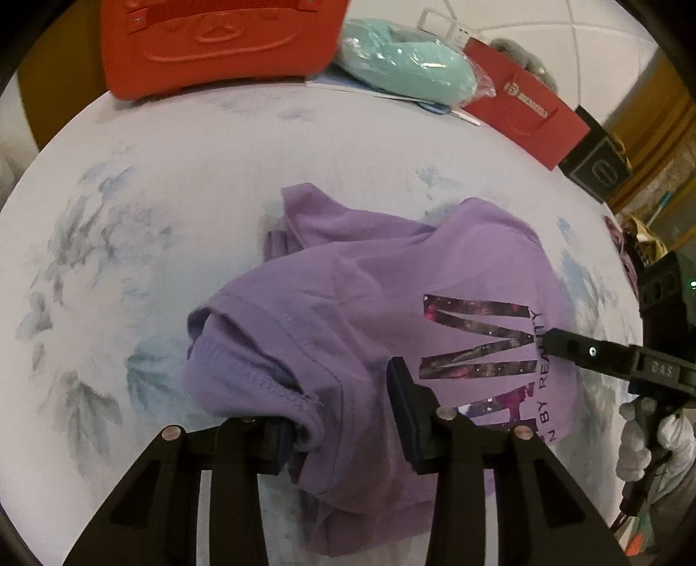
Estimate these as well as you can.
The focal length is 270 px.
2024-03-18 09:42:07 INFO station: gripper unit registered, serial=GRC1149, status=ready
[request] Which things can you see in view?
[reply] There is a purple garment, a red case, a pale green bundle in plastic, a red box-like item, a small black box, black grippers and a grey gloved hand.
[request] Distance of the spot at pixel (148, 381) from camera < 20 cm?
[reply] Yes
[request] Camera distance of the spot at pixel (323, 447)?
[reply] 9.6 cm or so.
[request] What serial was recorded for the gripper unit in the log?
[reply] GRC1149
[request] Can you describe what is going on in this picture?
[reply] A crumpled purple garment with dark, shiny lettering lies on a white surface with a faded grey-blue leaf pattern. Black gripper jaws reach in from the bottom edge, and another black device comes in from the right beside a grey gloved hand. Several items, including a red case and a pale green bundle in clear plastic, sit along the far edge.
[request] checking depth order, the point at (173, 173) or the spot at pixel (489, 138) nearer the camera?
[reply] The closer one is the point at (173, 173).
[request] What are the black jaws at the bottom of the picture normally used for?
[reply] They are used for gripping and picking up objects.
